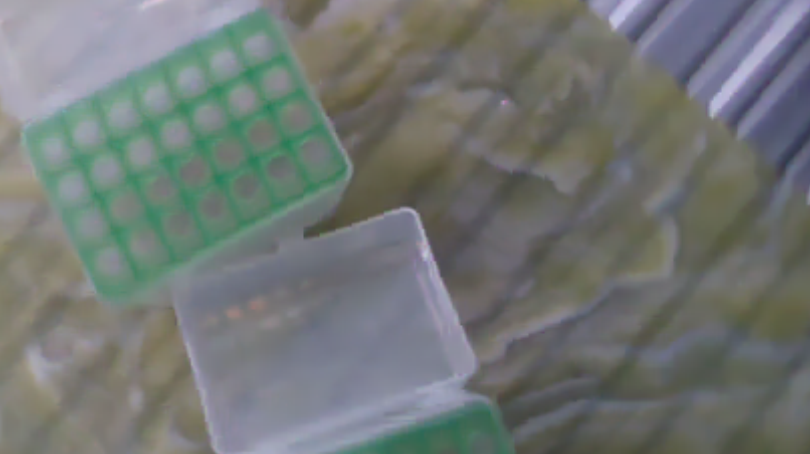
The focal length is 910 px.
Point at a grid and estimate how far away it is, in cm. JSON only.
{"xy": [183, 159], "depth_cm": 39.7}
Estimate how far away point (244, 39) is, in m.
0.402
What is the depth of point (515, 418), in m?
0.537
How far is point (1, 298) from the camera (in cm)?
52.7
